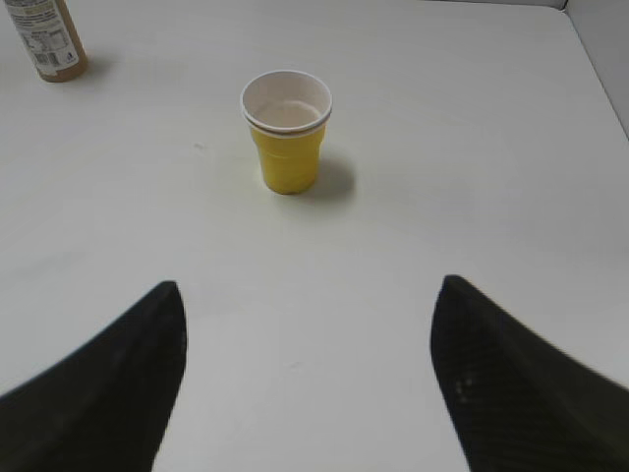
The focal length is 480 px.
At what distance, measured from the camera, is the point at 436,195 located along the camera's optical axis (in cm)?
41.4

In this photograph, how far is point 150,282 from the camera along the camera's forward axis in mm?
357

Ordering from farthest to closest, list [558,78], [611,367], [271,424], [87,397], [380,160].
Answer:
1. [558,78]
2. [380,160]
3. [611,367]
4. [271,424]
5. [87,397]

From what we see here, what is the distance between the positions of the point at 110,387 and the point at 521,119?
18.79 inches

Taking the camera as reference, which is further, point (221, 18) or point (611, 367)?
point (221, 18)

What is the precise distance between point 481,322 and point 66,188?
15.81 inches

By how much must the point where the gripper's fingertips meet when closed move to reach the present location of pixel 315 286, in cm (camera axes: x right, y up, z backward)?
(0.1, -2.6, -23.7)

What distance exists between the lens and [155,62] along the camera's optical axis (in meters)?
0.52

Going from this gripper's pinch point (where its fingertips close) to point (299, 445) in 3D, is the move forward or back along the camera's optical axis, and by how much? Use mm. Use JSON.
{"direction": "forward", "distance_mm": 171}

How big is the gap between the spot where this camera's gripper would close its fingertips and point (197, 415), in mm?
217

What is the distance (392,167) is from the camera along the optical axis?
1.423ft

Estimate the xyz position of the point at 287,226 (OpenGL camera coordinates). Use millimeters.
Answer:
(-24, -7, -391)

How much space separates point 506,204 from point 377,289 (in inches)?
5.58

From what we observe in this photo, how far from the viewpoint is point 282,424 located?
29.9 centimetres

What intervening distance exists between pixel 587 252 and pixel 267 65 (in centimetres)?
35.5

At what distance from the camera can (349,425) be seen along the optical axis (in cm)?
29.9

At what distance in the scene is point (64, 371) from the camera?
0.08 m

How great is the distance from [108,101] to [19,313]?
22.9 cm

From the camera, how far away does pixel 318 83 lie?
375 mm

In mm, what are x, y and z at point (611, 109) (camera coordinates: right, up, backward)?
(294, 108, -485)

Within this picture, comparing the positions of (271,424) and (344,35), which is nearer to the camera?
(271,424)

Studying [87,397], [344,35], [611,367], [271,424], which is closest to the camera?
[87,397]

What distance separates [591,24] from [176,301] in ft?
1.96

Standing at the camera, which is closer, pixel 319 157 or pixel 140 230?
pixel 140 230

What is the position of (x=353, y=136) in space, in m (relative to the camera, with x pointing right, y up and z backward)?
(0.035, 0.078, -0.458)

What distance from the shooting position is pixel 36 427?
64mm

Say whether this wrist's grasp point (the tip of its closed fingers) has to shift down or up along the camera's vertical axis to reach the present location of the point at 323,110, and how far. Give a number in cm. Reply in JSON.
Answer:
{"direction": "up", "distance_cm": 11.0}
